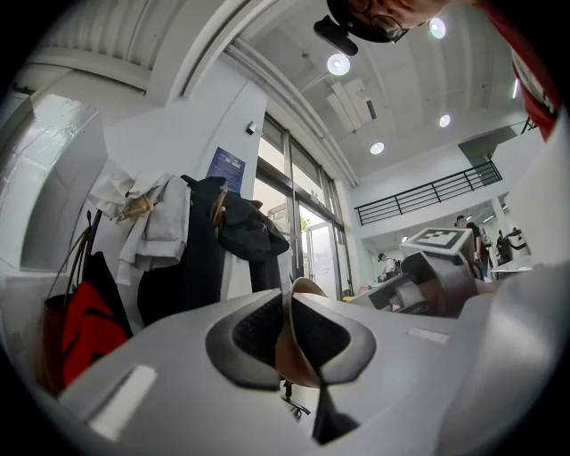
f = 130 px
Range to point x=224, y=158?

I'd say 106.3 cm.

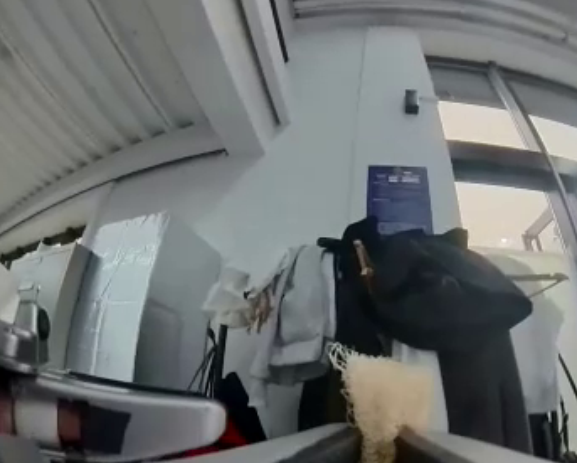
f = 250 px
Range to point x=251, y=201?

I'd say 141.7 cm.

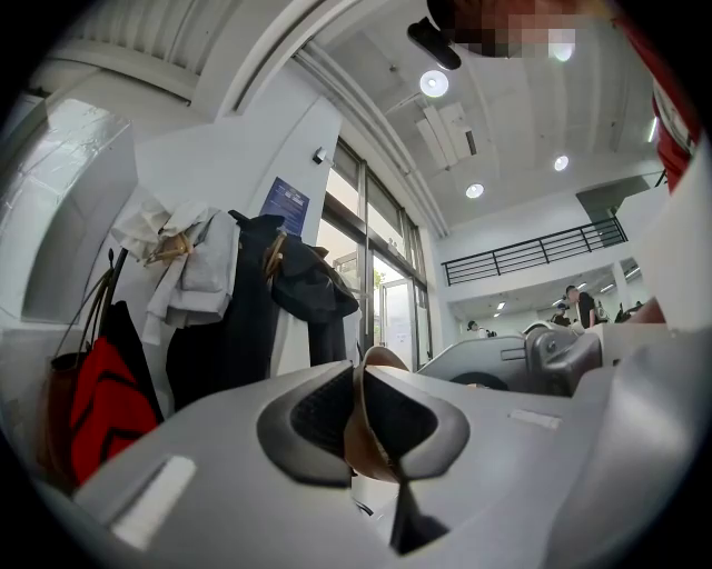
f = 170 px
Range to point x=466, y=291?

I'd say 466.5 cm.

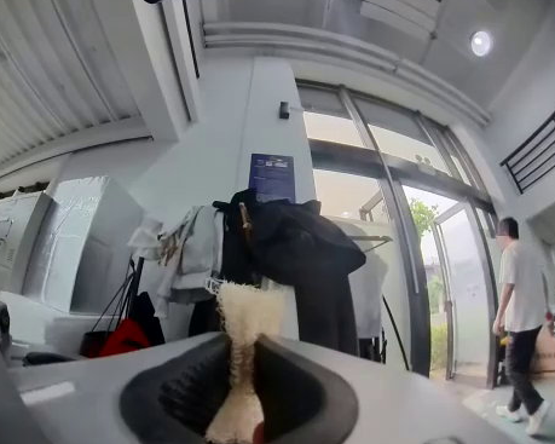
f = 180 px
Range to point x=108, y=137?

I'd say 117.8 cm.

